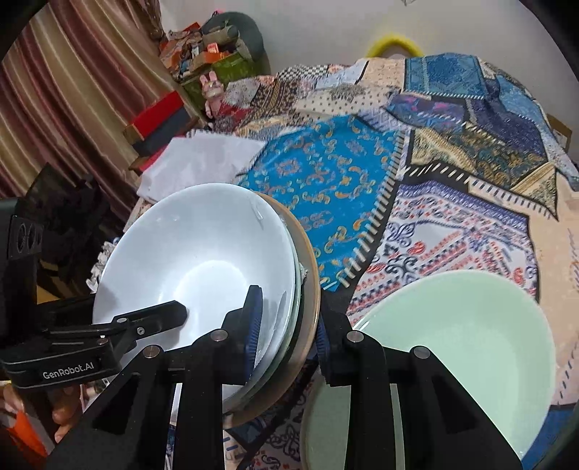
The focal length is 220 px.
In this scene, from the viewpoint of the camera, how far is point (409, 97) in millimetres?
376

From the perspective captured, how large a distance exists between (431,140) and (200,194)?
0.905 feet

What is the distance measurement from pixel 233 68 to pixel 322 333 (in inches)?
62.63

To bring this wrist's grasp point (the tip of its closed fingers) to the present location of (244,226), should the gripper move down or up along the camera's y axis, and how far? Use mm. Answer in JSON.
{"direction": "up", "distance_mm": 45}

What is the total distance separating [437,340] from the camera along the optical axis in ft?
0.369

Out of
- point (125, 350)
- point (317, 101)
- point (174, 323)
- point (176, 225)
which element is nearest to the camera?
point (125, 350)

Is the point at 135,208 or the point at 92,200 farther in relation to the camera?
the point at 92,200

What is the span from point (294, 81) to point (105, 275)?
3.036ft

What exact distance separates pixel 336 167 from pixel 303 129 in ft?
0.305

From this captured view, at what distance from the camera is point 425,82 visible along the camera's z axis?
0.416 m

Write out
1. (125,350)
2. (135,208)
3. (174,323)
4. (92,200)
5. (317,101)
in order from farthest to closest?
(92,200), (135,208), (317,101), (174,323), (125,350)

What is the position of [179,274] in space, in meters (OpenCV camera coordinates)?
(-0.082, 0.027, 0.163)

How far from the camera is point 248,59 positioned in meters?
1.136

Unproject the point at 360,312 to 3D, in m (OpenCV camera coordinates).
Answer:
(0.059, 0.055, 0.158)

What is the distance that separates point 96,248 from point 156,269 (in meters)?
1.293

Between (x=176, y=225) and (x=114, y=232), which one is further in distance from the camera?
(x=114, y=232)

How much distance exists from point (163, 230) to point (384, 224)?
191mm

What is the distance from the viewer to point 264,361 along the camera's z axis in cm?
8.0

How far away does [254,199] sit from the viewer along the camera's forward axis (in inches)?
4.90

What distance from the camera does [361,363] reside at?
0.204ft

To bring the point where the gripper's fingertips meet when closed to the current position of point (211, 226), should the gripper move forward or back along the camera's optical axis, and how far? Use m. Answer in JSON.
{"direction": "forward", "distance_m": 0.026}

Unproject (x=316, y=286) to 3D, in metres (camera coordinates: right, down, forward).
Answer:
(0.015, 0.021, 0.101)

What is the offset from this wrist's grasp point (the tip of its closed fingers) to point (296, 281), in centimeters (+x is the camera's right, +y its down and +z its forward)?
(0.5, -1.8, -3.2)

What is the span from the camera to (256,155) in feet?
1.286

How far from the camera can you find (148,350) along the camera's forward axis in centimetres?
6.4

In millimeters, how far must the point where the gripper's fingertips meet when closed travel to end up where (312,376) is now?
67

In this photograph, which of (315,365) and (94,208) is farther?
(94,208)
